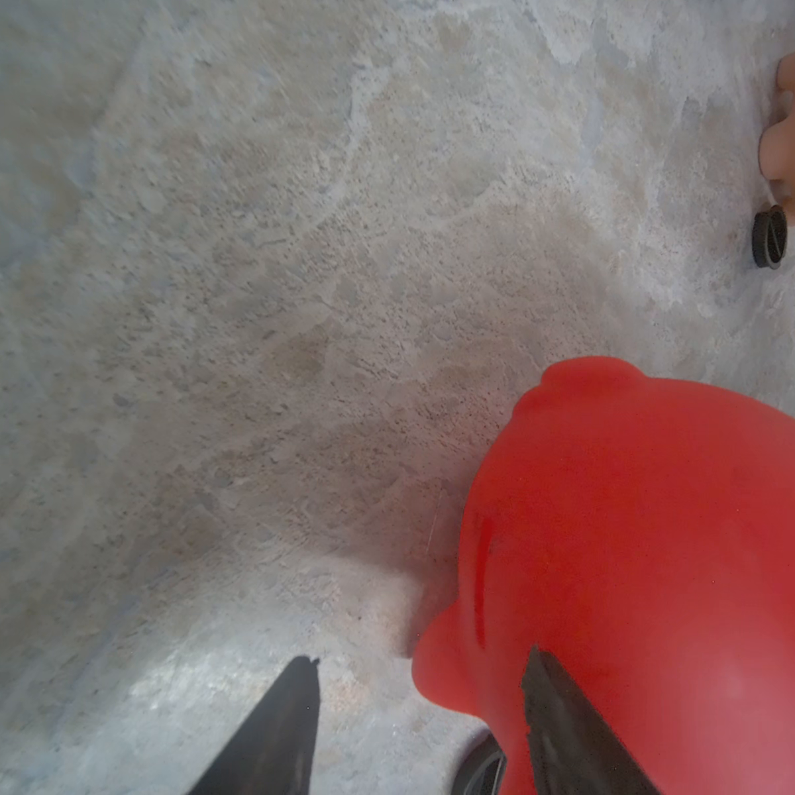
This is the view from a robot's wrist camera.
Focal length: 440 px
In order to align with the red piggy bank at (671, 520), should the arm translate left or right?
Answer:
right
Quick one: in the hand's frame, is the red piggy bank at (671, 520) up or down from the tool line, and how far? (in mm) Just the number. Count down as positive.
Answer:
-26
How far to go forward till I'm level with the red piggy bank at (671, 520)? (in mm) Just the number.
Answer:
14
